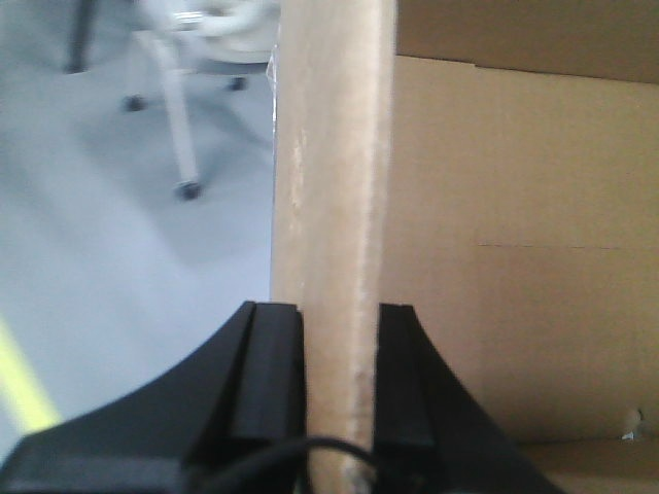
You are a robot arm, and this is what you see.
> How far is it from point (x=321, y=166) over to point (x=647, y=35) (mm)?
322
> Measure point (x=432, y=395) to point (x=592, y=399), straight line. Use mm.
308
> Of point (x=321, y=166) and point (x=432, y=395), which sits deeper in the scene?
point (x=321, y=166)
